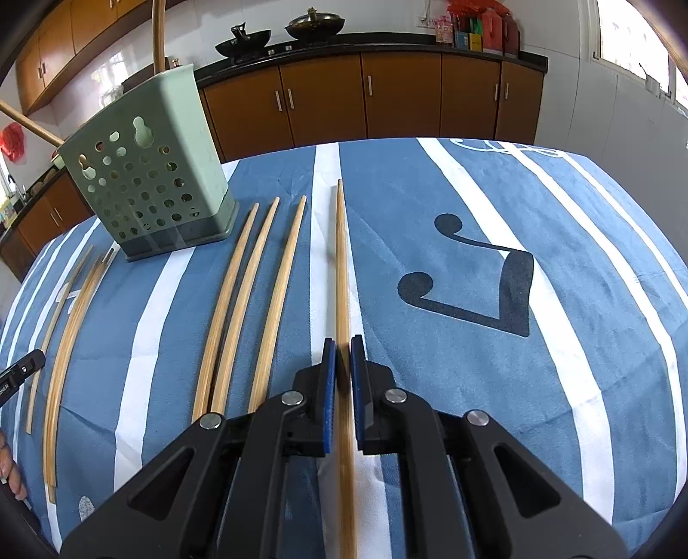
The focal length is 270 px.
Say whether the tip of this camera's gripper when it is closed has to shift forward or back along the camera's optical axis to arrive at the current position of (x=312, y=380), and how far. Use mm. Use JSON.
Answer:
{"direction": "back", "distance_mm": 36}

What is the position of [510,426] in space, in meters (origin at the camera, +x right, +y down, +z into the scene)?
(0.080, 0.071, 0.094)

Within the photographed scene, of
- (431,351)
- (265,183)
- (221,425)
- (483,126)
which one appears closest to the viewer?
(221,425)

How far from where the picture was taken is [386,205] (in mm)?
213

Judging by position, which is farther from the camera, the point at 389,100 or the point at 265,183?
the point at 389,100

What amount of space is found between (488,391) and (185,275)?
0.22 m

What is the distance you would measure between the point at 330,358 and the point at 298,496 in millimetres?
67

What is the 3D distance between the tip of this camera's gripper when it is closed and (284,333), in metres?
0.04

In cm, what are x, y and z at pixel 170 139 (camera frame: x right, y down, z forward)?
(-11.8, -9.5, 13.2)

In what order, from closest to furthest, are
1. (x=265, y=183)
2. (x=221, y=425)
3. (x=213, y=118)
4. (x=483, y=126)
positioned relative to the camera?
(x=221, y=425) < (x=265, y=183) < (x=213, y=118) < (x=483, y=126)

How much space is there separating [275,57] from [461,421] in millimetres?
1386

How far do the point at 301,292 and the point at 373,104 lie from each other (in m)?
1.31

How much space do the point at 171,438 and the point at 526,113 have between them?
6.450 ft

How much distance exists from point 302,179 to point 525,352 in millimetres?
244

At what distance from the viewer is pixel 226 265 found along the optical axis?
0.18 metres

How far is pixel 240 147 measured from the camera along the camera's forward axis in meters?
1.19

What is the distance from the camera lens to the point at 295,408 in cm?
7.4

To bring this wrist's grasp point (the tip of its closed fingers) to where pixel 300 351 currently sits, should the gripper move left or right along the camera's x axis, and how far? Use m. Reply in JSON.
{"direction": "left", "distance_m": 0.024}

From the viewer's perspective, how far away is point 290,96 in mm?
1035

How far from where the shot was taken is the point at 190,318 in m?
0.15

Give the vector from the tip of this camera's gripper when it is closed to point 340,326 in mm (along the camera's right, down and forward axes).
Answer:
(-3, -12, 10)

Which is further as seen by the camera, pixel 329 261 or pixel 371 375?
pixel 329 261

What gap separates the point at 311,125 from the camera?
1169 millimetres

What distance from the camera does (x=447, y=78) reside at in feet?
3.30

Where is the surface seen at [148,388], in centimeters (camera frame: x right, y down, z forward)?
(-12.3, 6.8, 12.2)

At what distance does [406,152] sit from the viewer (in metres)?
0.28
